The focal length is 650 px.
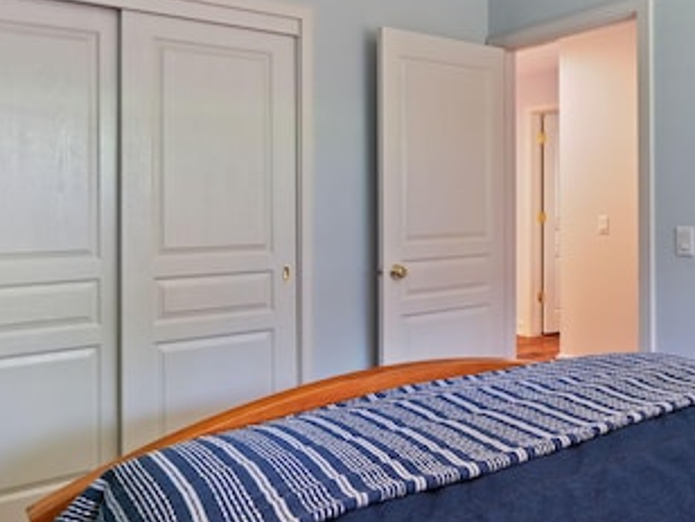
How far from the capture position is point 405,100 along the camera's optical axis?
9.89 ft

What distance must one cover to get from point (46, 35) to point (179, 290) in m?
1.09

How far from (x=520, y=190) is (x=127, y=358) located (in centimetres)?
415

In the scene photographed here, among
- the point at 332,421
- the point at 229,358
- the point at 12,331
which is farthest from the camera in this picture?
the point at 229,358

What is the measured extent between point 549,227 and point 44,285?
4.57m

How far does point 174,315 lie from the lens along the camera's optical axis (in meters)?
2.66

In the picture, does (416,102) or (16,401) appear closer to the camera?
(16,401)

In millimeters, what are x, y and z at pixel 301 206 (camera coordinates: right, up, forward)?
(-206, 253, 2895)

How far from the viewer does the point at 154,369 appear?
262 centimetres

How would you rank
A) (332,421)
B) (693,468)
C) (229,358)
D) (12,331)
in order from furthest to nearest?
(229,358) → (12,331) → (332,421) → (693,468)

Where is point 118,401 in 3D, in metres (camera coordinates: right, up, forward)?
(-0.88, -0.53, 2.56)

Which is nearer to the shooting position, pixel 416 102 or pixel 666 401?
pixel 666 401

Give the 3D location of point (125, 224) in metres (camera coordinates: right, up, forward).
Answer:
(-0.86, 0.15, 2.51)

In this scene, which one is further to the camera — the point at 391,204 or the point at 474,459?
the point at 391,204

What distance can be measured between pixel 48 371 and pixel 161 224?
67 cm

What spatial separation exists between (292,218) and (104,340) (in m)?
0.92

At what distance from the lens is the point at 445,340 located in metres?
3.24

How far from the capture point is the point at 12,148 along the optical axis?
2.29 meters

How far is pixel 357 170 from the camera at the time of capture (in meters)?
3.07

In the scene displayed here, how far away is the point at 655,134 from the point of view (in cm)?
269

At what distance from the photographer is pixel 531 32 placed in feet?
10.4

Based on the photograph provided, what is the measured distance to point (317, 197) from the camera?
296 cm

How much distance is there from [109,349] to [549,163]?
4.46 meters
